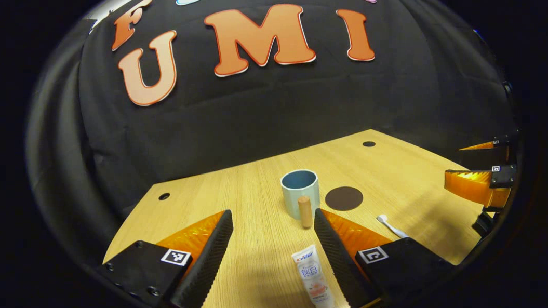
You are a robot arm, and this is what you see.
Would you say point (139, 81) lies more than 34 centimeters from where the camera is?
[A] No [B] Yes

B

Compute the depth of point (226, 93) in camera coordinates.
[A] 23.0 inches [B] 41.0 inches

A

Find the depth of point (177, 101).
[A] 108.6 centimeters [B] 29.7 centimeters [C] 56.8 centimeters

C

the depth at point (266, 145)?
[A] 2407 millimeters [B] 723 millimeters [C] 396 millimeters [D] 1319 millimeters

B

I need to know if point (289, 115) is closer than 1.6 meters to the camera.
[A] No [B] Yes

B

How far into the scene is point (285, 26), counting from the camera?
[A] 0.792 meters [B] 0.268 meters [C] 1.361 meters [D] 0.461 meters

D

